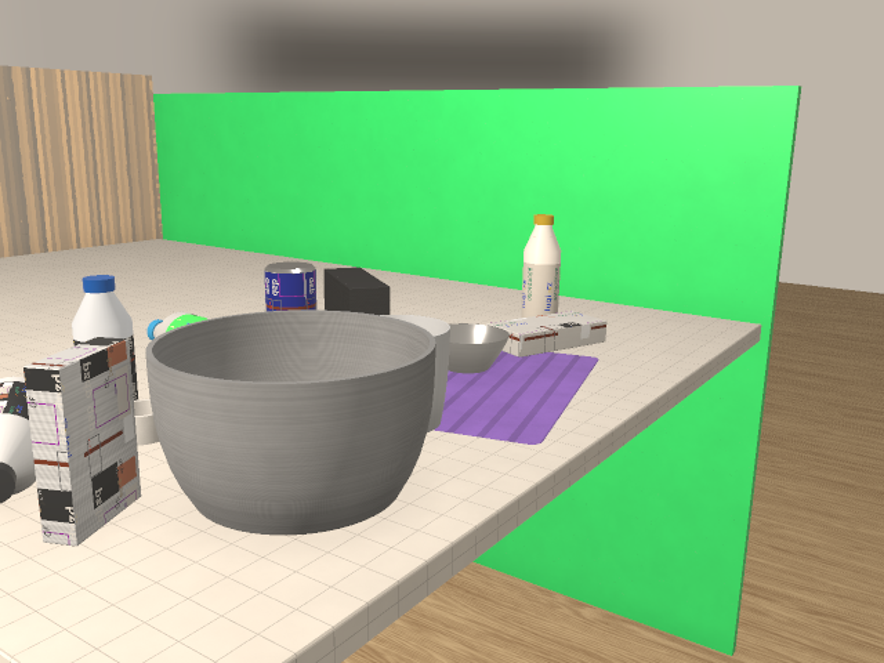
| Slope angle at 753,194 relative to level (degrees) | 90 |
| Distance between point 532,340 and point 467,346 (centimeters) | 14.6 |
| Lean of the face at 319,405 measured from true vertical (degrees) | 1 |
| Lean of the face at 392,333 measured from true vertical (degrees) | 0 |
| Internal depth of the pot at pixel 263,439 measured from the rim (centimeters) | 12.4 |
